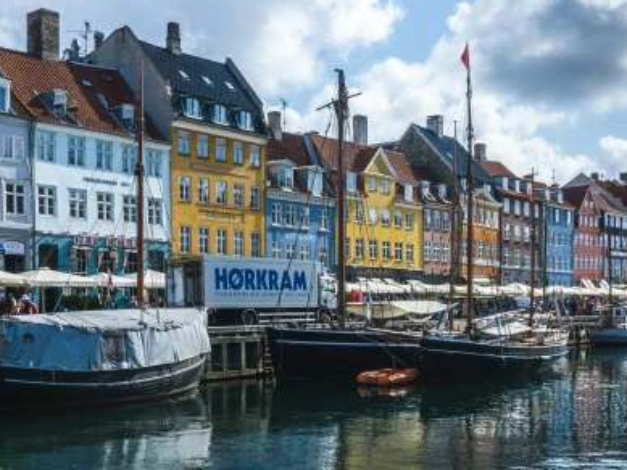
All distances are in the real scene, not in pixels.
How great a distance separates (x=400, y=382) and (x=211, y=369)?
9040mm

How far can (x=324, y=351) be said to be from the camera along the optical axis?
140 ft

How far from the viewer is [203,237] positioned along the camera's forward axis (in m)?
62.1

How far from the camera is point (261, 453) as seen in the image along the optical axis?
25592mm

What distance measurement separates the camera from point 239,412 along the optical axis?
3395 cm

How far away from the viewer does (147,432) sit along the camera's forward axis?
96.6 feet

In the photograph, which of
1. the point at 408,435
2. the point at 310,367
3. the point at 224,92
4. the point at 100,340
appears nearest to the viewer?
the point at 408,435

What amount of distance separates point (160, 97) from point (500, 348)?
28.0m

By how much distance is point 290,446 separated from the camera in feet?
87.2

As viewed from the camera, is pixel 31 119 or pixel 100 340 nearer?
pixel 100 340

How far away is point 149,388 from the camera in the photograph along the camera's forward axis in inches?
1402

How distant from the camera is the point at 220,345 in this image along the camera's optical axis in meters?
44.6

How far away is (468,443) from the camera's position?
27225mm

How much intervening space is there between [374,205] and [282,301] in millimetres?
30621

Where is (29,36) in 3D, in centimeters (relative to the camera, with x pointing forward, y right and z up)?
(6033, -1846, 1299)

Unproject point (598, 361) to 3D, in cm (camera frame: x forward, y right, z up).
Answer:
(6041, 1917, -851)

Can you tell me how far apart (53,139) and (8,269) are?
800 cm

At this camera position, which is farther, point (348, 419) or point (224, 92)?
point (224, 92)

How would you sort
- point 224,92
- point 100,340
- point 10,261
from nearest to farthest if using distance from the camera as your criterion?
1. point 100,340
2. point 10,261
3. point 224,92

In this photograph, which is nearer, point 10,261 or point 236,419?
point 236,419

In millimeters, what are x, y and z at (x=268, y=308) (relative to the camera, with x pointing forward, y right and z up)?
(48882, -2381, -3912)

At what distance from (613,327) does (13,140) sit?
48861 millimetres

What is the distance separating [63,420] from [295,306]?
19.9 metres
